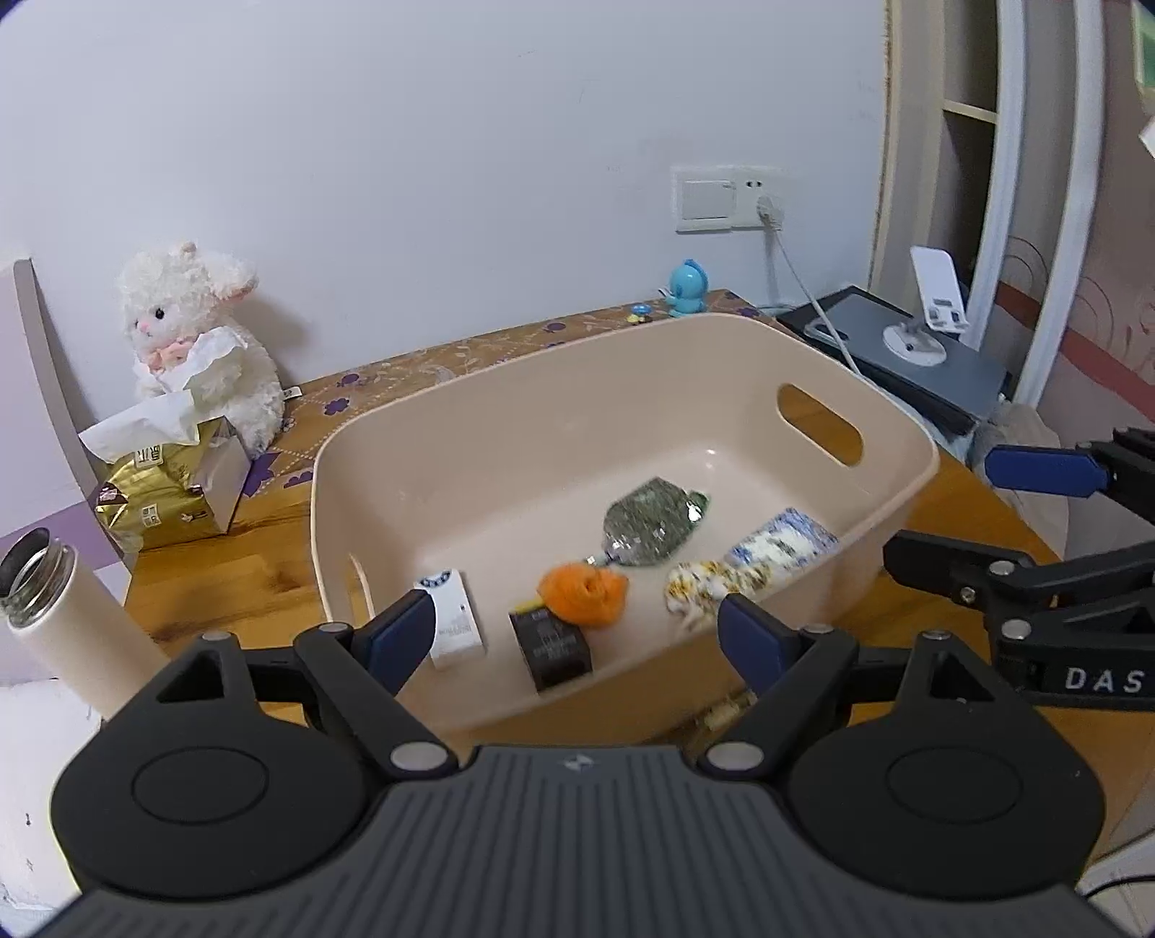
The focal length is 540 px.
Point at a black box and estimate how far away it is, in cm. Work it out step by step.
Position in the image: (553, 650)
Opposite edges: (521, 652), (580, 630)
Apparent size = √((580 - 521)² + (652 - 630)²) = 63 px
Physical size ≈ 3.2 cm
Depth = focal length · physical size / apparent size = 540 · 3.2 / 63 = 27.4 cm
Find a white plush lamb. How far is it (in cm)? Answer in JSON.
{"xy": [189, 335], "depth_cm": 39.3}
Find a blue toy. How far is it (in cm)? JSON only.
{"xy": [686, 289], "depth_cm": 59.4}
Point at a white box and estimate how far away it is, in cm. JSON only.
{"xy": [453, 630], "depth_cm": 29.3}
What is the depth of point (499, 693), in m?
0.274
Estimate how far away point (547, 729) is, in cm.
16.8
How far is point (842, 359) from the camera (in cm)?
62.2
